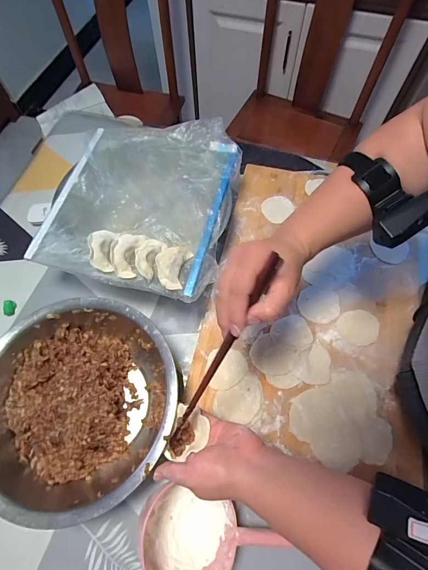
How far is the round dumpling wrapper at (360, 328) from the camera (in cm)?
52.9
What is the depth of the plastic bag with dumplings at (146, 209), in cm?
53.1
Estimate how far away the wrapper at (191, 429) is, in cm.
38.4
